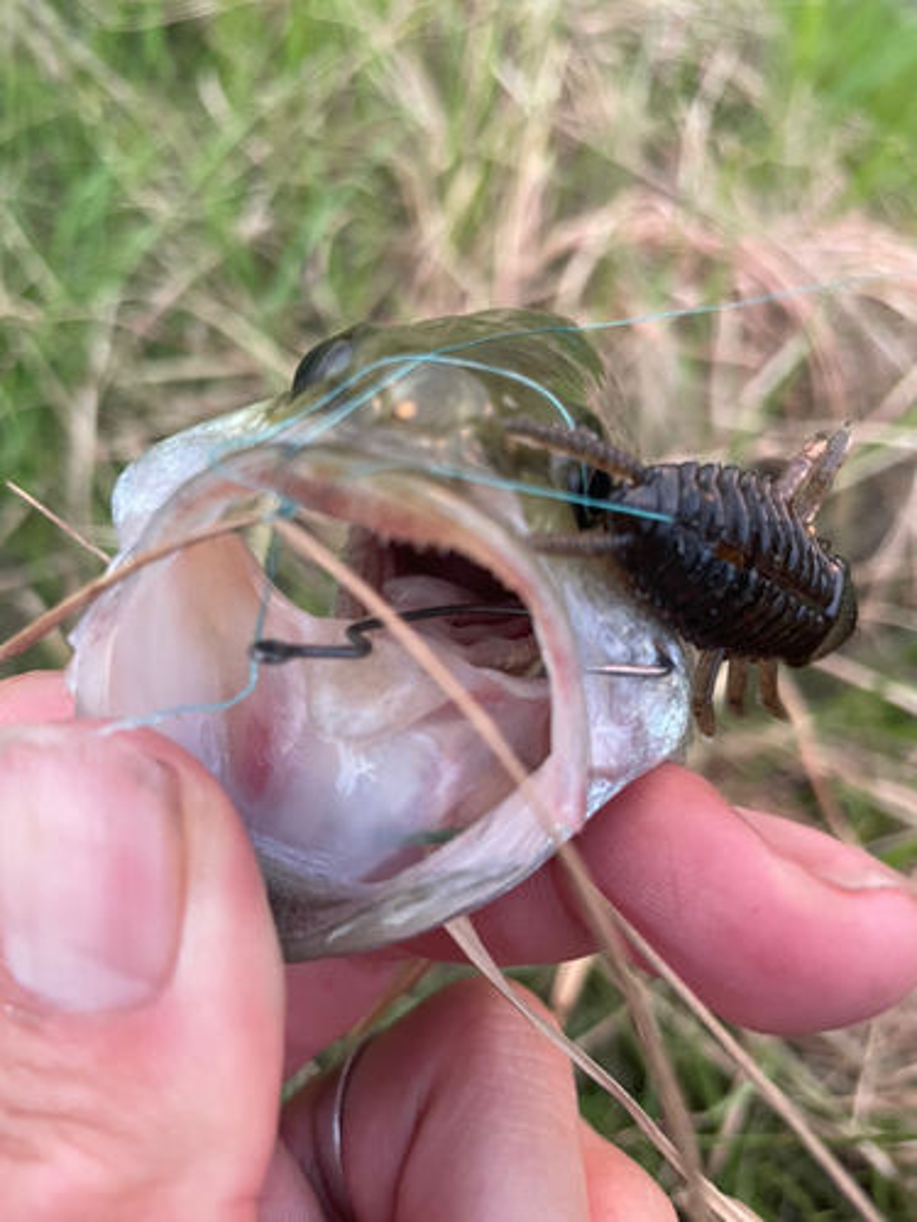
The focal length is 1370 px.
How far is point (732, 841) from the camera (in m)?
0.171
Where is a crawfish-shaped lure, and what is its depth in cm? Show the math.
Position in the image: (720, 558)
Edges: (514, 421), (839, 643)
Span in pixels = √((839 − 514)² + (643 − 421)²) = 394 px
Physical span ≈ 4.4 cm
Distance from the camera = focal length × physical span / span in pixels = 1370 × 4.4 / 394 = 15.3 cm
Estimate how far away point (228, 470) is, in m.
0.122
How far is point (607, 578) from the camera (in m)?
0.147
